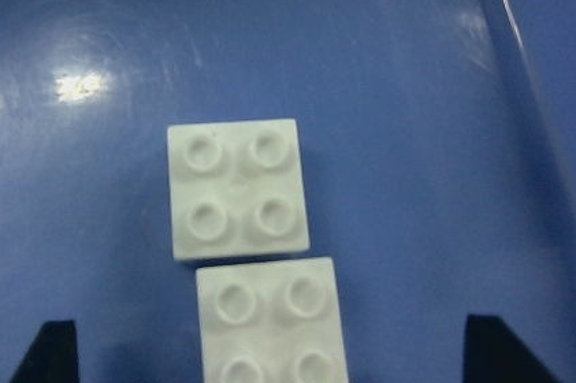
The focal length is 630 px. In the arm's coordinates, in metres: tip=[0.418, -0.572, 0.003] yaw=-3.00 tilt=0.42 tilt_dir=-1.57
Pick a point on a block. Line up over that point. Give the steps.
Block: pixel (270, 326)
Going straight down, the gripper lands at: (268, 337)
Gap right in the picture ~ -0.002 m
Gap up in the picture ~ 0.003 m
Picture right, in the arm's axes = (cos(yaw), sin(yaw)) = (cos(-3.00), sin(-3.00)) = (-0.990, -0.141)
Picture up, in the arm's axes = (-sin(yaw), cos(yaw)) = (0.141, -0.990)
Move = gap right * picture right + gap up * picture up = -0.002 * (-0.990, -0.141) + 0.003 * (0.141, -0.990) = (0.002, -0.003) m
Target = tip + move = (0.418, -0.572) + (0.002, -0.003) = (0.420, -0.575) m
Length of the move = sqrt(0.002**2 + (-0.003)**2) = 0.004 m
Lined up already (within 0.02 m)? 0.004 < 0.02, so yes
